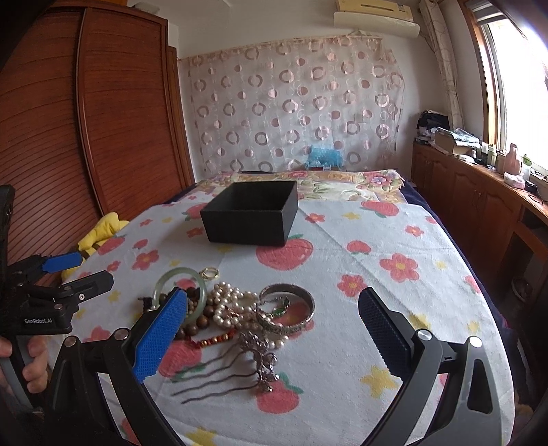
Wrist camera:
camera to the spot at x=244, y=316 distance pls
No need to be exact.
The spot at x=244, y=316 sits about 0.19 metres away.

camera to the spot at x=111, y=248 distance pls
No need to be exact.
The spot at x=111, y=248 sits about 0.35 metres away.

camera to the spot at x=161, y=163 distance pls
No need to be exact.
The spot at x=161, y=163 sits about 1.17 metres away.

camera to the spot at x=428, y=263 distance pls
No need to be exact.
The spot at x=428, y=263 sits about 0.23 metres away.

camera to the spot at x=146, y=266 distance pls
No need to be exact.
The spot at x=146, y=266 sits about 0.29 metres away.

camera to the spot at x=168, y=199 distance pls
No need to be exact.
The spot at x=168, y=199 sits about 1.27 metres away.

